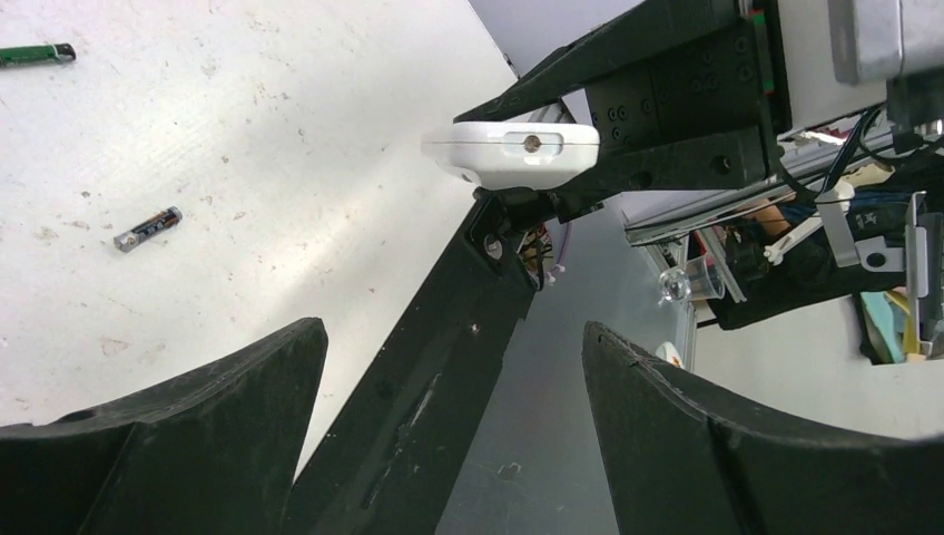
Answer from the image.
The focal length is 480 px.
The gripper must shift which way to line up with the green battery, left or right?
left
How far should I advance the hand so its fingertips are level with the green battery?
20.2 cm
